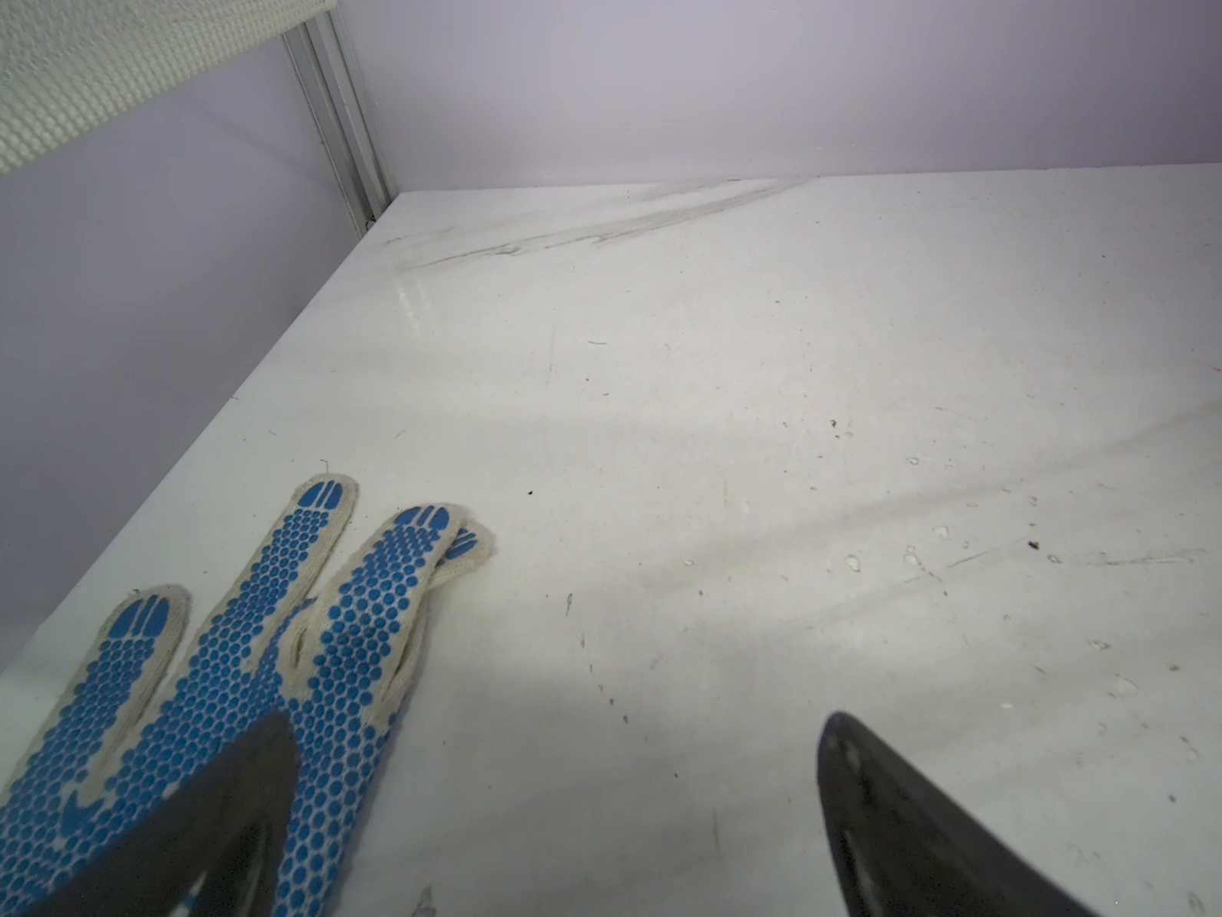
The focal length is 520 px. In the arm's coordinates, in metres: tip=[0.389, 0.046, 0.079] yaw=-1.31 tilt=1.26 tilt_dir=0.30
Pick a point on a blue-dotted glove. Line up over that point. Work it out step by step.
Blue-dotted glove: at (318, 660)
Where the gripper would land: (588, 832)
Error right in the picture ≈ -0.078 m
Error up in the picture ≈ 0.038 m
Picture right, in the arm's axes = (cos(yaw), sin(yaw)) = (cos(-1.31), sin(-1.31)) = (0.258, -0.966)
Picture up, in the arm's axes = (-sin(yaw), cos(yaw)) = (0.966, 0.258)
Move = error right × picture right + error up × picture up = -0.078 × (0.258, -0.966) + 0.038 × (0.966, 0.258) = (0.017, 0.085) m
Goal = tip + move = (0.389, 0.046) + (0.017, 0.085) = (0.406, 0.131) m
Length of the move = √(0.017² + 0.085²) = 0.087 m
Already lined up (within 0.02 m)? 0.087 ≥ 0.02, so no
